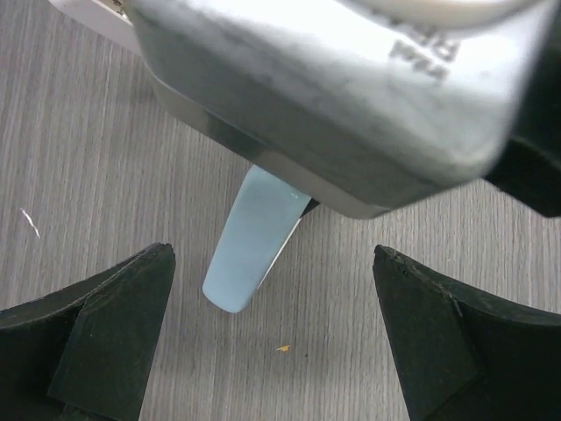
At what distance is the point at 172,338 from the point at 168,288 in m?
0.103

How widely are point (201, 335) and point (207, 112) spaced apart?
20.9 cm

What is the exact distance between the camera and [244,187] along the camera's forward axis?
14.0 centimetres

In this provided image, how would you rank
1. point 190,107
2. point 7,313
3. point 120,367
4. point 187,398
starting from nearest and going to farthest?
point 190,107, point 7,313, point 120,367, point 187,398

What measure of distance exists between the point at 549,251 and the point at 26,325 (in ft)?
0.912

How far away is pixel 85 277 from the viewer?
23.4 cm

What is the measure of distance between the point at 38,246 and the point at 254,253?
0.179 metres

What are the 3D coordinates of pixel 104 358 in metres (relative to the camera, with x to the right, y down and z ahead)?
(-0.047, 0.039, 0.090)

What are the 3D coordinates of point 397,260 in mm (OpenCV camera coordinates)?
(42, 18, 124)

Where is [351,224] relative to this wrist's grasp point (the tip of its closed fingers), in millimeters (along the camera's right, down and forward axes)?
(51, -10, 83)

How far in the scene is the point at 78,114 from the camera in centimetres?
24.8

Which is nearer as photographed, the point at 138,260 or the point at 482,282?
the point at 138,260

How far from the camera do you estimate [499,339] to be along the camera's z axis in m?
0.067

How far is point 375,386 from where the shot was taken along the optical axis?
220 millimetres

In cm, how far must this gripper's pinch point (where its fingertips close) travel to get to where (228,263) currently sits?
2.6

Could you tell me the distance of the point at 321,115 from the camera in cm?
3.3

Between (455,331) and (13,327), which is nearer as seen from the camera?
(13,327)

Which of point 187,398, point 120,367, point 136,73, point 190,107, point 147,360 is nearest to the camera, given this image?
point 190,107

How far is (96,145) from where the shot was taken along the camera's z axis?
0.245 meters

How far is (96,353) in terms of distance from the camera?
8.6 centimetres

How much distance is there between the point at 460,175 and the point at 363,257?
203 millimetres

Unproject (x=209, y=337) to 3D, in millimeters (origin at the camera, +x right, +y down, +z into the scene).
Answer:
(-48, 83, 227)

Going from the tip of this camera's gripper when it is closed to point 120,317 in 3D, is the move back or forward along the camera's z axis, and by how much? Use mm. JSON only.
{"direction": "back", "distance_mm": 50}

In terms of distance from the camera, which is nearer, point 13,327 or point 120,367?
point 13,327

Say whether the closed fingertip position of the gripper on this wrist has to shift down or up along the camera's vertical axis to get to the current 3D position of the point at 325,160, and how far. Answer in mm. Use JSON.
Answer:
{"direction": "up", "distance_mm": 24}

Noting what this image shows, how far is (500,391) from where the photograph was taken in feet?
0.226
